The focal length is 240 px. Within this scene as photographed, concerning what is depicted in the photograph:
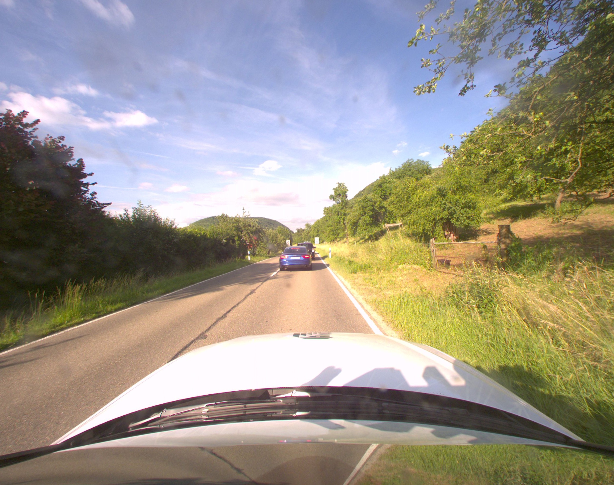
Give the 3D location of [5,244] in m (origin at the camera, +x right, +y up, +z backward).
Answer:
(-8.67, -0.07, -6.90)

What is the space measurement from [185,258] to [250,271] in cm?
776

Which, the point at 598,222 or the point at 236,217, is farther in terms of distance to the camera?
the point at 236,217

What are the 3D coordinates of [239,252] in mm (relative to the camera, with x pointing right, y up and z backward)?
(-7467, -1056, -26252)

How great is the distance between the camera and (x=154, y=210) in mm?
13816

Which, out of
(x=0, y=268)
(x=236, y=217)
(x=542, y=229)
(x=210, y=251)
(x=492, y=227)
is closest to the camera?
(x=0, y=268)

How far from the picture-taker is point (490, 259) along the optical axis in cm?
622

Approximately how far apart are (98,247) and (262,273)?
6.67m

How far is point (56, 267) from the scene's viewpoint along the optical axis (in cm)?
770

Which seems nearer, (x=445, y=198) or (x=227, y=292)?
(x=227, y=292)

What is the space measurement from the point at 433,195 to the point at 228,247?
1945cm

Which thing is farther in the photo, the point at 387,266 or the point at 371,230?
the point at 371,230

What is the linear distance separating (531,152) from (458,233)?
1676 cm

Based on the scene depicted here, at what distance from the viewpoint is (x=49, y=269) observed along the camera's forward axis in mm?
7585

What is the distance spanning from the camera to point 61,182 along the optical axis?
8.07 meters

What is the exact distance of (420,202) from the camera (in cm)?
1575

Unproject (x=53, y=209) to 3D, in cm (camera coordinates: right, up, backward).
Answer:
(-768, 98, -725)

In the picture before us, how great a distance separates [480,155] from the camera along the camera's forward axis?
2.74 meters

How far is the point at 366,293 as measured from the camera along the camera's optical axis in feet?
22.7

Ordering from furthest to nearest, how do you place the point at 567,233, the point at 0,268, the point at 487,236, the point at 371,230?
the point at 371,230
the point at 487,236
the point at 567,233
the point at 0,268

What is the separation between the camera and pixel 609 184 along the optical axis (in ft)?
12.8

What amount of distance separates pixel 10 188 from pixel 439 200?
60.2 feet

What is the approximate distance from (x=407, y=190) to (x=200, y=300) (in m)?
15.0
